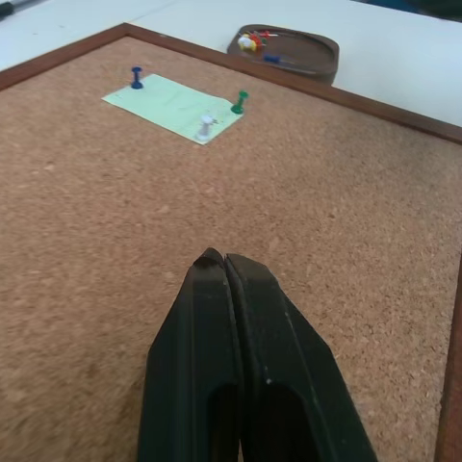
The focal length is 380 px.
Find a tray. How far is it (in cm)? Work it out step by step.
Pixel: (287, 53)
Edges: (237, 32), (338, 64)
Span in the image = √((338 − 237)² + (64 − 32)²) = 106 px
True span ≈ 9.2 cm
Depth = focal length × true span ÷ span in the image = 380 × 9.2 ÷ 106 = 33.0 cm
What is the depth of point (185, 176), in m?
0.181
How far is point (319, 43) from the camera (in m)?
0.328
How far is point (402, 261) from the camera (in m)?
0.153
